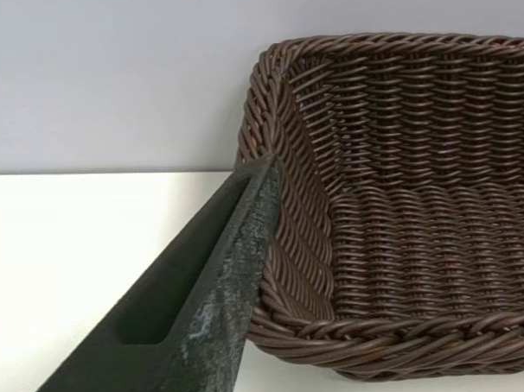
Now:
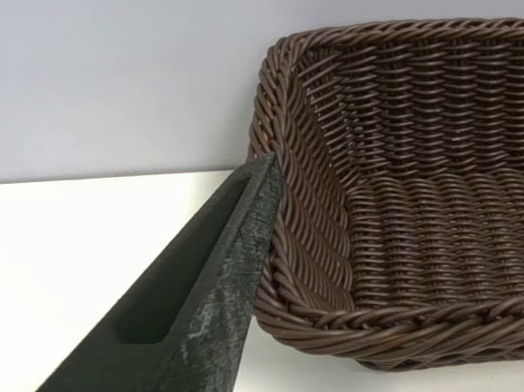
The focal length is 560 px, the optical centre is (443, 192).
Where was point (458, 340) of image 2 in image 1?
[439, 355]
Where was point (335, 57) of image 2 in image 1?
[326, 65]
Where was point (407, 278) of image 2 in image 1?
[388, 288]
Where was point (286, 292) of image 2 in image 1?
[269, 299]
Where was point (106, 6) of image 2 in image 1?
[98, 2]
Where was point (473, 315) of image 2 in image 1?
[455, 330]
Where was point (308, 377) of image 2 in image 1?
[284, 385]
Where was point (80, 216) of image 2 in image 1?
[58, 211]
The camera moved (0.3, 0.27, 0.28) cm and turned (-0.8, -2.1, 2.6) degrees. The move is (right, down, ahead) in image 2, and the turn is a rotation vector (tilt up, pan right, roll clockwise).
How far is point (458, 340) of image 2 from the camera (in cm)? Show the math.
Match in image 1: (439, 355)
Lens distortion: small
Without the rotation = (439, 355) rotated by (0.8, 2.1, -2.6) degrees = (467, 346)
Shift in x = 467 - 458 = 9 px, too small to triangulate
Estimated depth ≈ 19.5 cm
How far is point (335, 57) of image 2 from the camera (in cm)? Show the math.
Match in image 1: (326, 65)
Lens distortion: small
Without the rotation = (326, 65) rotated by (0.8, 2.1, -2.6) degrees = (341, 63)
Shift in x = 341 - 335 = 6 px, too small to triangulate
Estimated depth ≈ 31.7 cm
